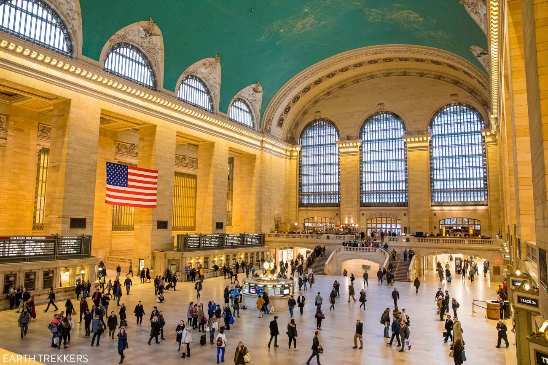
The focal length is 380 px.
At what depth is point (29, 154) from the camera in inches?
912

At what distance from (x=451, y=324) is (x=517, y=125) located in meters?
6.23

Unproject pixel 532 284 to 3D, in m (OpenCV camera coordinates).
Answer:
(5.56, 2.21, 8.13)

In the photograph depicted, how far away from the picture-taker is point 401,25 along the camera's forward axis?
28328 millimetres

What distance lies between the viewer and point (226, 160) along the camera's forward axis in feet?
106

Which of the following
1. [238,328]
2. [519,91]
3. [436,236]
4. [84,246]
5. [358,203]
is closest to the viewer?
[519,91]

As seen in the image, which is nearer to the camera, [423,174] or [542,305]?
[542,305]

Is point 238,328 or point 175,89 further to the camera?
point 175,89

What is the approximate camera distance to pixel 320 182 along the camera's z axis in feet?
136

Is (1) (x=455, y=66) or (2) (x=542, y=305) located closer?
(2) (x=542, y=305)

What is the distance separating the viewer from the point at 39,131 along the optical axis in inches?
952

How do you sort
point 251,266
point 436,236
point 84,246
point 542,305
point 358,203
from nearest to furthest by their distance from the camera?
point 542,305 → point 84,246 → point 251,266 → point 436,236 → point 358,203

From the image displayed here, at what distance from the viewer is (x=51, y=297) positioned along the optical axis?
14914mm

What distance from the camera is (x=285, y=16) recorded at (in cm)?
2689

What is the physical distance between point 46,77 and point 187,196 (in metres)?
19.5

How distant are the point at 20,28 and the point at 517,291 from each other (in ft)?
74.1

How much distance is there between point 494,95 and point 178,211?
1073 inches

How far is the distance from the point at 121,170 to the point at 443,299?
1783cm

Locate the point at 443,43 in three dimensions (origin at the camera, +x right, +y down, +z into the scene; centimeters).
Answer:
(1304, -1072, 2902)

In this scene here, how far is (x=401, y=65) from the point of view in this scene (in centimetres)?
3619

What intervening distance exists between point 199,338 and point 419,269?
2160 cm

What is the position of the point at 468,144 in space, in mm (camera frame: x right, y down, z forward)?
(18129, -3535, 35188)

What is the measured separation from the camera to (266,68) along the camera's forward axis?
32.9 metres
